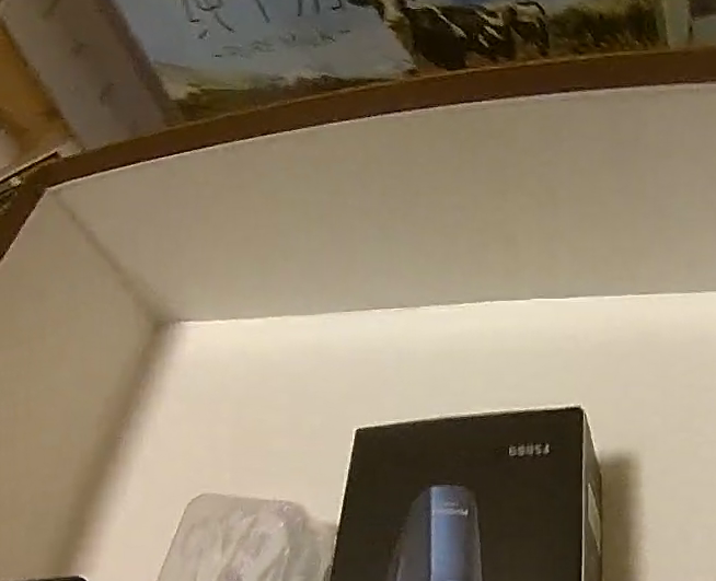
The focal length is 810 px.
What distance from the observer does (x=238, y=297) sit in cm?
39.5

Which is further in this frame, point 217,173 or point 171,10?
point 171,10

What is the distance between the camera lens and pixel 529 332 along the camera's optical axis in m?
0.334

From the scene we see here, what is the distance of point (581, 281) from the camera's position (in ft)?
1.070

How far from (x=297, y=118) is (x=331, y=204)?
0.043 metres

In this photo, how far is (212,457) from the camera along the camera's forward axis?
1.167 ft

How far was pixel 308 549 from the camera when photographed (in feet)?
0.914

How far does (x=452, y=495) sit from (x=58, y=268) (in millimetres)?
225

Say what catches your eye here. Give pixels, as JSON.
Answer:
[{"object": "clear case", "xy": [246, 578]}]

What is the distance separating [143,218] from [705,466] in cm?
26.1

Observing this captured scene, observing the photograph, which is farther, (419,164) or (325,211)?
(325,211)

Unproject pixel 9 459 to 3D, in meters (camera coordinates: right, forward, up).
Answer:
(-0.155, 0.330, -0.069)

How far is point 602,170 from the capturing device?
0.281m

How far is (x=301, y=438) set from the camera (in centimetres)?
34.4

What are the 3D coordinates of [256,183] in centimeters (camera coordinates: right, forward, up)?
(-4.2, 33.2, 4.4)

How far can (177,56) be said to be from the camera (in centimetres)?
43.1

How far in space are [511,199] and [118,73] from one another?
0.311m

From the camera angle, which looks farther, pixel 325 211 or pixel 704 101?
pixel 325 211
